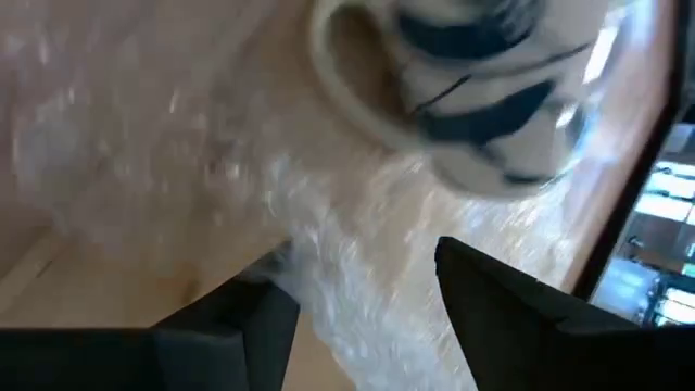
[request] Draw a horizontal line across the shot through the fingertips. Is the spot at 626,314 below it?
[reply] yes
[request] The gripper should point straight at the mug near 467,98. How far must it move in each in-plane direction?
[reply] right: 1 inch, then up: 2 inches
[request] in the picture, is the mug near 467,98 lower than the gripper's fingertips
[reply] no
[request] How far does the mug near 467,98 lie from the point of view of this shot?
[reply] roughly 5 inches
